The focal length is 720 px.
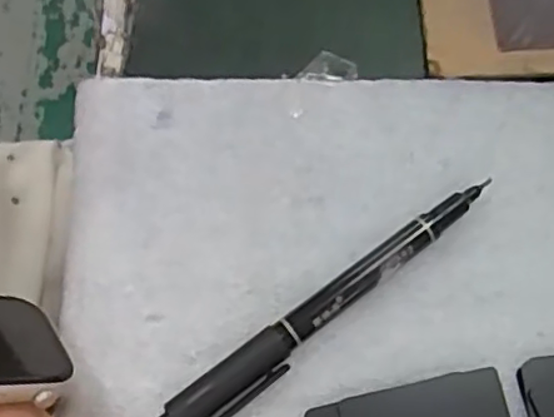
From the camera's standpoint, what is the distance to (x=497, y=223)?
0.807 ft

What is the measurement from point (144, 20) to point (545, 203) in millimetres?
159

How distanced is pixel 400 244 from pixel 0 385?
5.03 inches

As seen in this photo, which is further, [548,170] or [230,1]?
[230,1]

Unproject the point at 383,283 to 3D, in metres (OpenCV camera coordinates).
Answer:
(0.035, 0.025, 0.234)

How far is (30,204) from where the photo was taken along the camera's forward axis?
0.413m

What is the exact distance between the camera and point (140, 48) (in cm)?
27.3

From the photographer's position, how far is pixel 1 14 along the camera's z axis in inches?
46.55

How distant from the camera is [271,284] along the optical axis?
0.784 ft

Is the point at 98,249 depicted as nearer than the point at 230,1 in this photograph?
Yes

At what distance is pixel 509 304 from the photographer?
0.236 meters

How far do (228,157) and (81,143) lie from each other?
0.052 metres

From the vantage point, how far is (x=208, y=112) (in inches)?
10.31

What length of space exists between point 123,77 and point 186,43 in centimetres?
2.6

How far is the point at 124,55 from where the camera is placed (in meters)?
0.273

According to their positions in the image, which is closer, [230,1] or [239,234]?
[239,234]

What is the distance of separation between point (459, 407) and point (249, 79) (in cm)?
13.5

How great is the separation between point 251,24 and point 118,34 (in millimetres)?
49

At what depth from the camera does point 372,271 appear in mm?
232

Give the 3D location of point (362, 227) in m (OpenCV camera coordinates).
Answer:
(0.029, 0.007, 0.244)

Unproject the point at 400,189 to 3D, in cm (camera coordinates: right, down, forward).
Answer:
(4.3, -0.6, 25.0)
